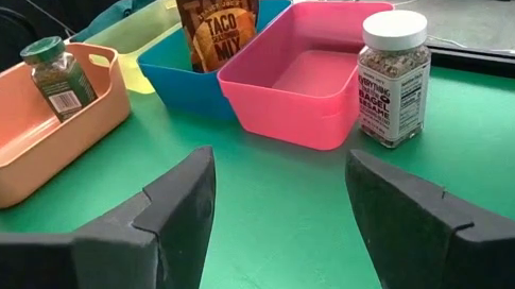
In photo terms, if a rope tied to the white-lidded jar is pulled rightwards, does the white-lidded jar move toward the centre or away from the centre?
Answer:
away from the centre
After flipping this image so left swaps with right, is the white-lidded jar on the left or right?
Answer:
left
